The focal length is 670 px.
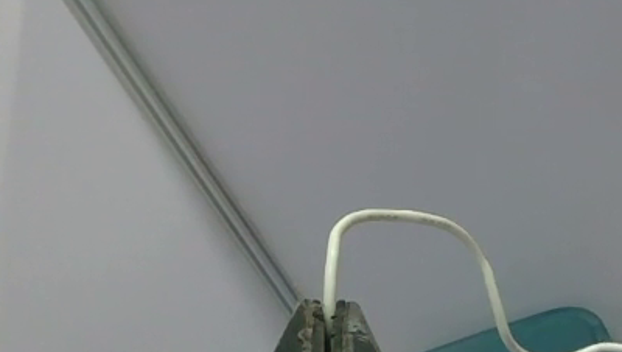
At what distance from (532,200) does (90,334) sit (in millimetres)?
601

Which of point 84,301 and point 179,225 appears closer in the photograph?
point 84,301

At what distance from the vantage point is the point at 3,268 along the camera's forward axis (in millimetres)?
781

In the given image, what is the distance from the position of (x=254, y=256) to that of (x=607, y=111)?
0.573m

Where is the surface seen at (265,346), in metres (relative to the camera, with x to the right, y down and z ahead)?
(-0.008, 0.029, 0.112)

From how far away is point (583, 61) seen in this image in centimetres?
79.7

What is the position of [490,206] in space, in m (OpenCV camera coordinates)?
(0.249, 0.043, 0.926)

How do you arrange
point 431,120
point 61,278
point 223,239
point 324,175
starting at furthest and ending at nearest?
point 223,239 → point 324,175 → point 431,120 → point 61,278

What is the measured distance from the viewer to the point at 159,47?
1024 millimetres

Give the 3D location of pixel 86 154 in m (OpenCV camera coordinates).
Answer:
(-0.307, -0.027, 0.931)

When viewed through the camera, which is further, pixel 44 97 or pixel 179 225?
pixel 179 225

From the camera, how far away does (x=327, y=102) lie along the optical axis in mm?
956

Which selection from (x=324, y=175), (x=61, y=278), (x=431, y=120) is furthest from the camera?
(x=324, y=175)

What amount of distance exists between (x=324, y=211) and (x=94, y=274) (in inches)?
13.91

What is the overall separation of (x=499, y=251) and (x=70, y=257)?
58.4 cm

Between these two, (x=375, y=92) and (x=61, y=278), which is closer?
(x=61, y=278)

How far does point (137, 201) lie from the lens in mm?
972

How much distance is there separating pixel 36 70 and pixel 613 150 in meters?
0.757

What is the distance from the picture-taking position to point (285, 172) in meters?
1.036

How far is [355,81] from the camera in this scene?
92.4cm

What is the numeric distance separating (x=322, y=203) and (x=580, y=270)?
1.267 feet

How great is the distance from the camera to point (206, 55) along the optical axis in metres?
0.999

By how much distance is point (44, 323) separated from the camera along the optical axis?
2.608 feet
